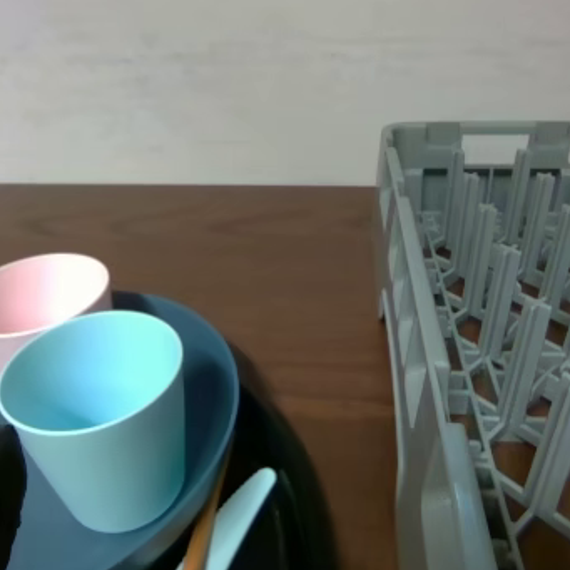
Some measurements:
Looking at this frame, should the TCP go left to align with the cup located at (42, 290)? True or false?
true

find the forward offset of the cup located at (42, 290) from the fingertips along the gripper's axis
I need it in centimetres. Just the number.
19.3

